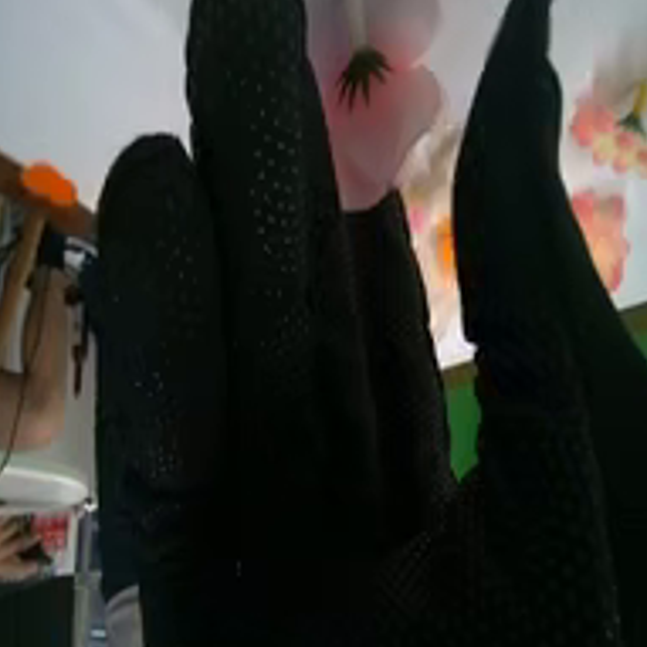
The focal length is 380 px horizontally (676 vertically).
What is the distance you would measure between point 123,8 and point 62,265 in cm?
156.1

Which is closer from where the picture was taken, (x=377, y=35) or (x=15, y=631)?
(x=377, y=35)

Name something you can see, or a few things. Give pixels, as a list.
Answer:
- pink flower (404, 120)

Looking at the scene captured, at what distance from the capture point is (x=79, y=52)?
124 mm

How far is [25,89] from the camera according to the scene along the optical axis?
13.2 centimetres

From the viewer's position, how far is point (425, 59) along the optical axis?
13.4 centimetres

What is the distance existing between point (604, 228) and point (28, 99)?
253 mm

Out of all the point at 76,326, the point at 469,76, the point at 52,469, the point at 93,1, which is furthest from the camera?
the point at 76,326

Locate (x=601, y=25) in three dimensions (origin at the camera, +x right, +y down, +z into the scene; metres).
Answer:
(0.094, -0.057, 0.129)

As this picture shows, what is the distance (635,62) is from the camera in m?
0.140

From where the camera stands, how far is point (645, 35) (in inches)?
5.22

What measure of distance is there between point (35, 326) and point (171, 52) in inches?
58.31

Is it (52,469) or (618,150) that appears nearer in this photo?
(618,150)

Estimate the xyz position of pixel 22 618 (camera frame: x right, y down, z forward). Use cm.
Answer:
(-51.7, 28.5, 64.7)

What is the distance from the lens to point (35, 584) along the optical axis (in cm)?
68.1

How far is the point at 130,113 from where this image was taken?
14.2 cm

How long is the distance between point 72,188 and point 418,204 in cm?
15.3

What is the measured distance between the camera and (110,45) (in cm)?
12.3
